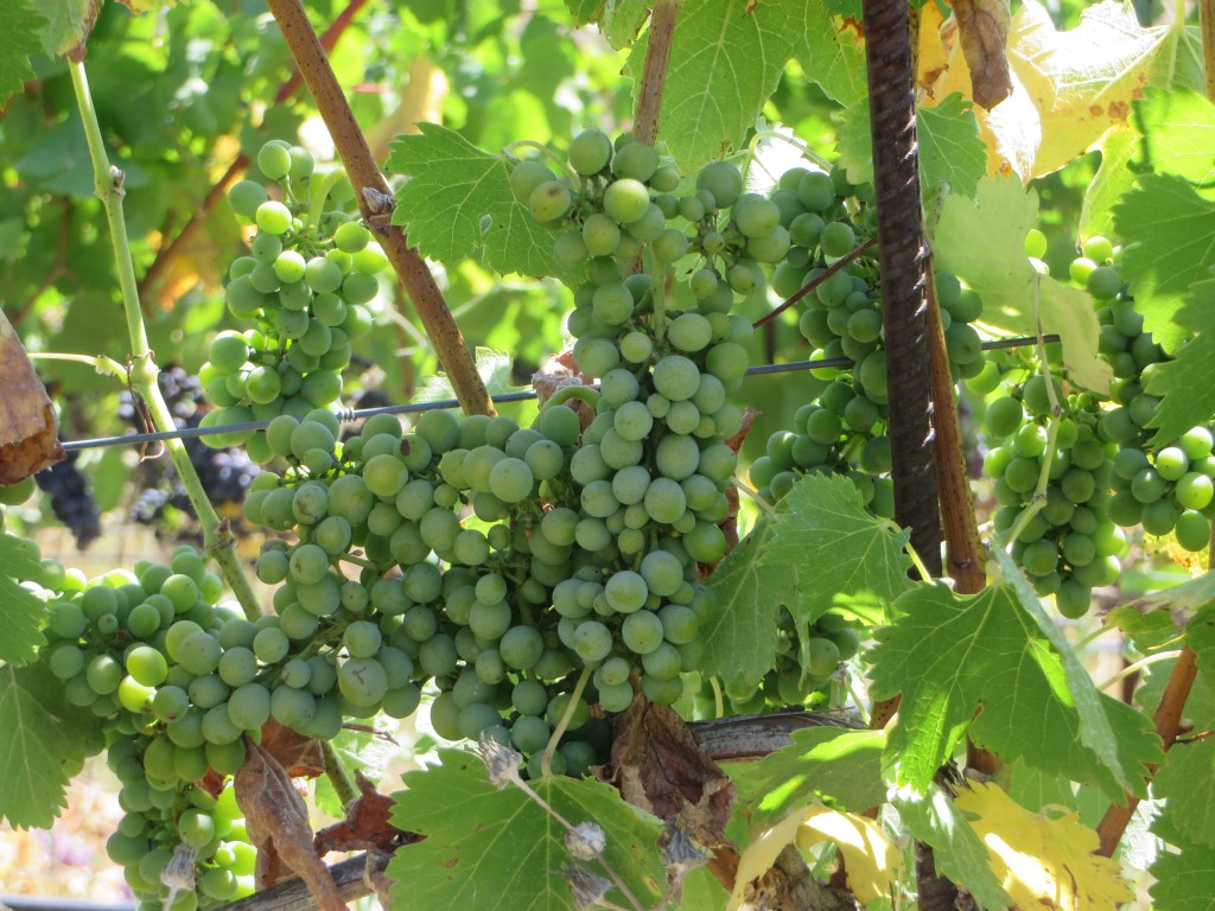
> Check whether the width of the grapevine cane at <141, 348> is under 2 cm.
Yes
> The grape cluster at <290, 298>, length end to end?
12.0 cm
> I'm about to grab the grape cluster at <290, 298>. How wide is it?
5.6 cm
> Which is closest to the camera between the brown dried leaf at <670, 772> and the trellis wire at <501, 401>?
The brown dried leaf
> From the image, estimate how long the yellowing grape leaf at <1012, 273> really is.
8.9 cm
